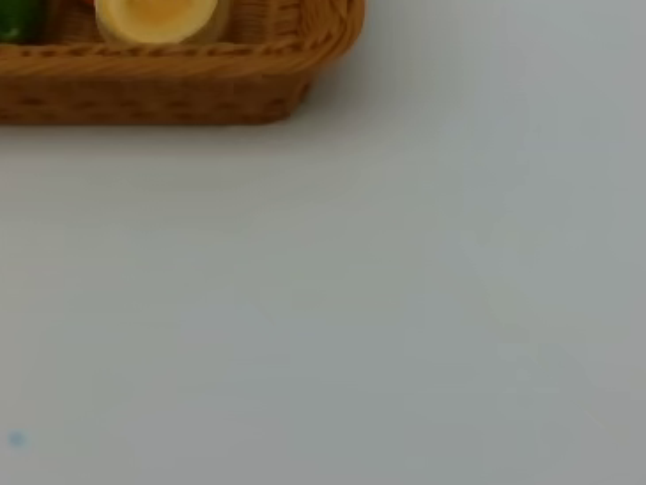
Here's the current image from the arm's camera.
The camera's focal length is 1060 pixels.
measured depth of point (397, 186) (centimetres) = 50
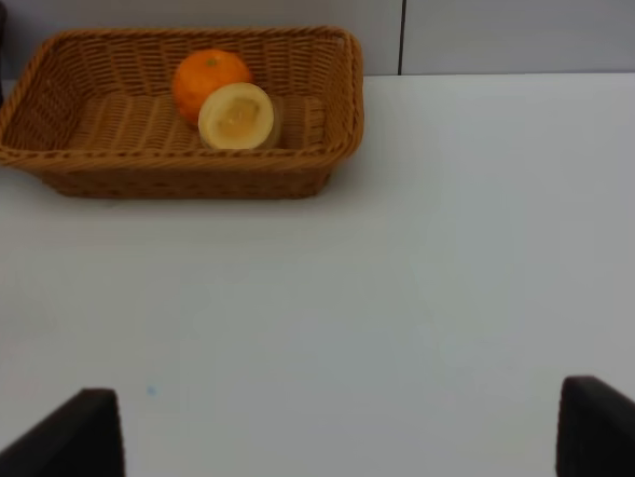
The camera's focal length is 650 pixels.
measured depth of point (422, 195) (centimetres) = 53
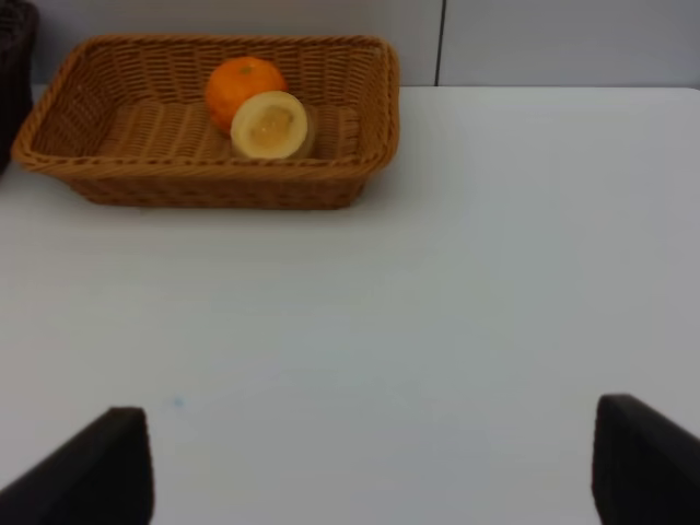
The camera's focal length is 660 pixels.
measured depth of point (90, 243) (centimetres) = 51
